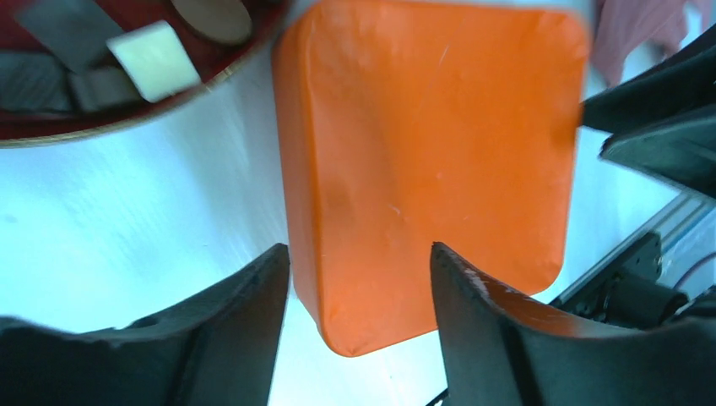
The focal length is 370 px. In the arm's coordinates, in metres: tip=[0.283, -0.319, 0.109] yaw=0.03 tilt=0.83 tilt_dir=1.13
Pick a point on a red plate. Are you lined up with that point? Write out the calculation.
Red plate: pixel (25, 128)
Where the gripper would land if lowered straight down: (330, 233)
Offset right in the image ≈ -0.119 m
Offset up in the image ≈ 0.050 m
Image right, in the arm's axes = (cos(yaw), sin(yaw)) = (cos(0.03), sin(0.03)) = (1.000, 0.030)
Image up, in the arm's axes = (-sin(yaw), cos(yaw)) = (-0.030, 1.000)
Move = offset right × image right + offset up × image up = -0.119 × (1.000, 0.030) + 0.050 × (-0.030, 1.000) = (-0.120, 0.046) m
Goal = tip + move = (0.283, -0.319) + (-0.120, 0.046) = (0.163, -0.273) m
Distance to move = √((-0.120)² + 0.046²) = 0.129 m
Lined up (within 0.02 m)? 0.129 ≥ 0.02, so no
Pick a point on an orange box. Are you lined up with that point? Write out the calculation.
Orange box: pixel (428, 89)
Where the gripper would land if lowered straight down: (330, 233)
Offset right in the image ≈ 0.052 m
Offset up in the image ≈ 0.070 m
Image right, in the arm's axes = (cos(yaw), sin(yaw)) = (cos(0.03), sin(0.03)) = (1.000, 0.030)
Image up, in the arm's axes = (-sin(yaw), cos(yaw)) = (-0.030, 1.000)
Move = offset right × image right + offset up × image up = 0.052 × (1.000, 0.030) + 0.070 × (-0.030, 1.000) = (0.050, 0.072) m
Goal = tip + move = (0.283, -0.319) + (0.050, 0.072) = (0.333, -0.247) m
Distance to move = √(0.050² + 0.072²) = 0.088 m
Lined up (within 0.02 m)? 0.088 ≥ 0.02, so no
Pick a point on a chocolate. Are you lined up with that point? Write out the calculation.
Chocolate: pixel (219, 19)
Where the gripper would land if lowered straight down: (330, 233)
Offset right in the image ≈ -0.041 m
Offset up in the image ≈ 0.102 m
Image right, in the arm's axes = (cos(yaw), sin(yaw)) = (cos(0.03), sin(0.03)) = (1.000, 0.030)
Image up, in the arm's axes = (-sin(yaw), cos(yaw)) = (-0.030, 1.000)
Move = offset right × image right + offset up × image up = -0.041 × (1.000, 0.030) + 0.102 × (-0.030, 1.000) = (-0.044, 0.101) m
Goal = tip + move = (0.283, -0.319) + (-0.044, 0.101) = (0.239, -0.218) m
Distance to move = √((-0.044)² + 0.101²) = 0.110 m
Lined up (within 0.02 m)? 0.110 ≥ 0.02, so no
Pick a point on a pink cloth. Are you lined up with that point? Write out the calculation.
Pink cloth: pixel (635, 21)
Where the gripper would land if lowered straight down: (330, 233)
Offset right in the image ≈ 0.300 m
Offset up in the image ≈ 0.148 m
Image right, in the arm's axes = (cos(yaw), sin(yaw)) = (cos(0.03), sin(0.03)) = (1.000, 0.030)
Image up, in the arm's axes = (-sin(yaw), cos(yaw)) = (-0.030, 1.000)
Move = offset right × image right + offset up × image up = 0.300 × (1.000, 0.030) + 0.148 × (-0.030, 1.000) = (0.296, 0.157) m
Goal = tip + move = (0.283, -0.319) + (0.296, 0.157) = (0.579, -0.162) m
Distance to move = √(0.296² + 0.157²) = 0.335 m
Lined up (within 0.02 m)? 0.335 ≥ 0.02, so no
